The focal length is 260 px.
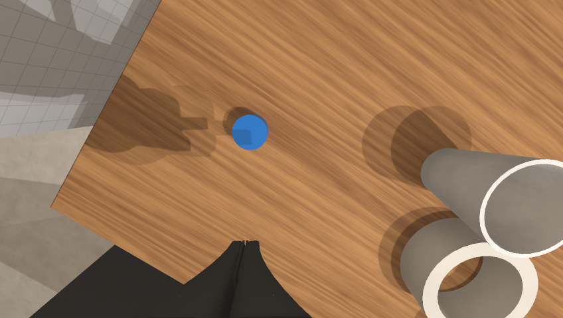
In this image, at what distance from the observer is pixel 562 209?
0.180m

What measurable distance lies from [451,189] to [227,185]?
19.9 centimetres

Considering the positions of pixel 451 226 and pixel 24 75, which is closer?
pixel 451 226

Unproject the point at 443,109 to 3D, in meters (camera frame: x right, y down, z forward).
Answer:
(0.155, -0.047, 0.250)

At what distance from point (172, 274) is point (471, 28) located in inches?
15.12

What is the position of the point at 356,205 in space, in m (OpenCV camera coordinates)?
(0.077, 0.049, 0.272)

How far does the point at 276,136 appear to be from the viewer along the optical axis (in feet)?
0.844

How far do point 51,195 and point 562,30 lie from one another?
1.388 m

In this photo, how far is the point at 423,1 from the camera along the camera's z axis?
230mm

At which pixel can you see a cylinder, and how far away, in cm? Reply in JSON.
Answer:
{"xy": [250, 132], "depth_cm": 23.5}

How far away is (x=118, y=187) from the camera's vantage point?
27.0 centimetres

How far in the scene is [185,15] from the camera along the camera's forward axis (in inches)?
9.22

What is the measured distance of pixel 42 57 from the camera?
1.031ft

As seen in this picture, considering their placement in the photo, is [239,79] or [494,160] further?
[239,79]

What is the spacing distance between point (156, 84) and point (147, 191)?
0.109 metres

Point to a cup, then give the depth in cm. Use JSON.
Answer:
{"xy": [511, 205], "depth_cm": 21.3}

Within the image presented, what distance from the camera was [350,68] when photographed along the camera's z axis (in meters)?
0.243

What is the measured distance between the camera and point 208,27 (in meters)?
0.236

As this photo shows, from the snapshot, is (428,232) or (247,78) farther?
(428,232)
